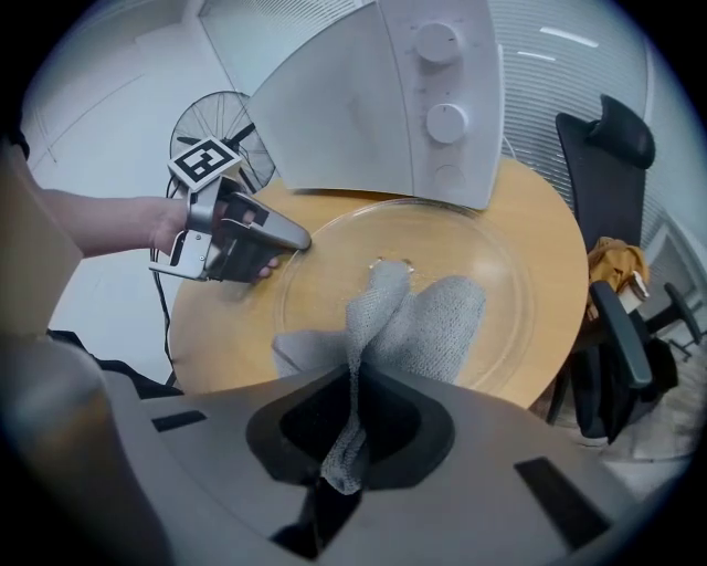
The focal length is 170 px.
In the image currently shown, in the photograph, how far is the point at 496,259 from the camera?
13.5 centimetres

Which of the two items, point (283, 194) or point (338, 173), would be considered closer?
point (338, 173)

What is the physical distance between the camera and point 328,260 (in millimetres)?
201

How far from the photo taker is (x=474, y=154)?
0.117m

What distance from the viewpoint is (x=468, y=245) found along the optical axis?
0.501 ft

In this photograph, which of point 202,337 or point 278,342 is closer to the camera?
point 278,342

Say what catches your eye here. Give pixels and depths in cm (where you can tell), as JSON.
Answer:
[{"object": "plate", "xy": [502, 260], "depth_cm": 13.2}, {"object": "grey cloth", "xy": [414, 327]}, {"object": "microwave", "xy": [419, 87]}]

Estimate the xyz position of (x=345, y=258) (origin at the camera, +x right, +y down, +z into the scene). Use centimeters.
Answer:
(-1.0, -2.8, 19.5)

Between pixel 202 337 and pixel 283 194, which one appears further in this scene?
pixel 283 194

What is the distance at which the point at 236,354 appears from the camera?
0.529ft

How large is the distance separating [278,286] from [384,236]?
5.78 inches

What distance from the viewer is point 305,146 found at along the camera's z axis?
252 millimetres

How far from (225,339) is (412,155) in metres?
0.325

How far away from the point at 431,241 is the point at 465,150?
0.335 feet

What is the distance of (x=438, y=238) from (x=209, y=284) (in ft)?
1.304

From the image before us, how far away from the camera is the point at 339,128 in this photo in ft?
0.621

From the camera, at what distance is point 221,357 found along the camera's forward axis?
0.541 feet

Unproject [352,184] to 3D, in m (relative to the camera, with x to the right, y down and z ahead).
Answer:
(-0.002, -0.169, 0.264)
